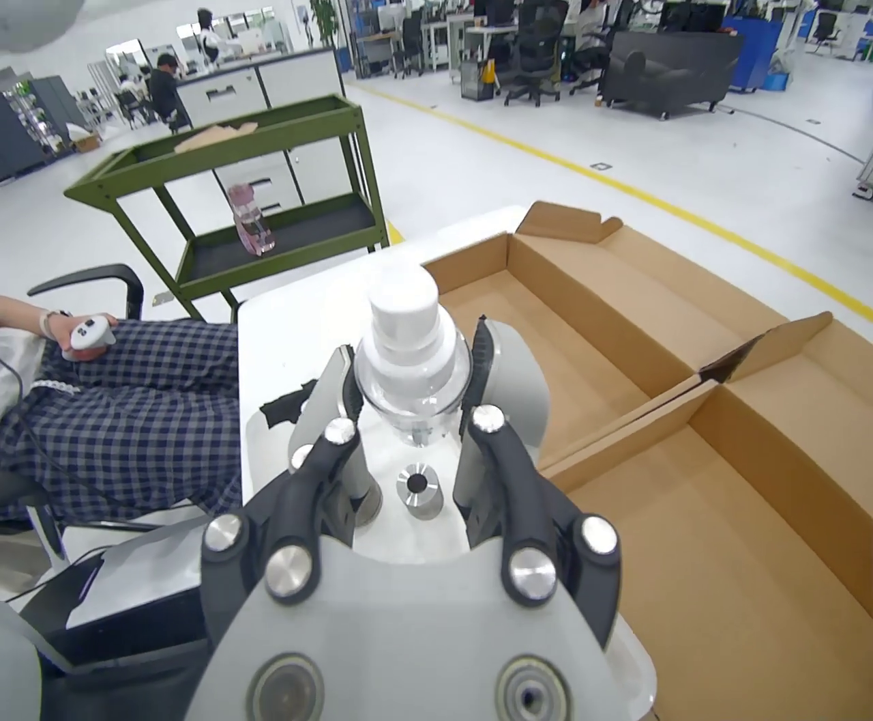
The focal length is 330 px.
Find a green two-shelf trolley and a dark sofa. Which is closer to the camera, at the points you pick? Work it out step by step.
Green two-shelf trolley: pixel (287, 229), depth ≈ 115.3 cm
Dark sofa: pixel (675, 62), depth ≈ 204.6 cm
Depths: 115.3 < 204.6
Closer: green two-shelf trolley
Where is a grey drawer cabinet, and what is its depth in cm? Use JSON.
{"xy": [273, 82], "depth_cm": 136.3}
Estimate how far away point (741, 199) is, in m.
1.520
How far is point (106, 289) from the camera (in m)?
1.801
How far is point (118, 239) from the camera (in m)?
2.183
